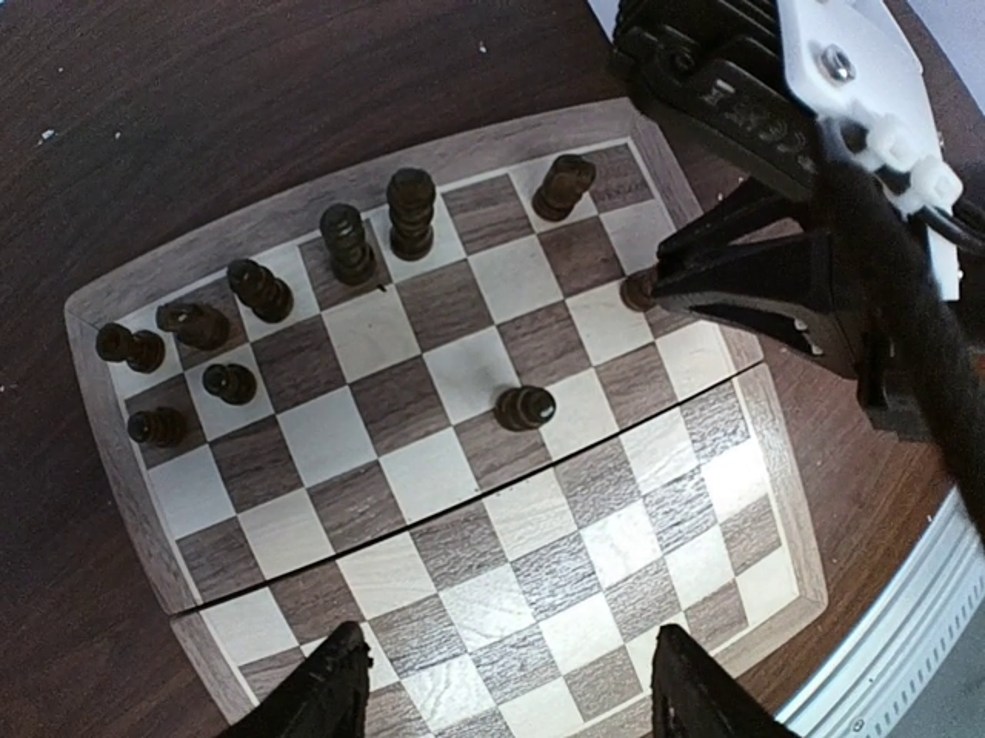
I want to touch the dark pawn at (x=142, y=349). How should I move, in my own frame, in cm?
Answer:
left: 13.9, up: 3.2 and forward: 8.8
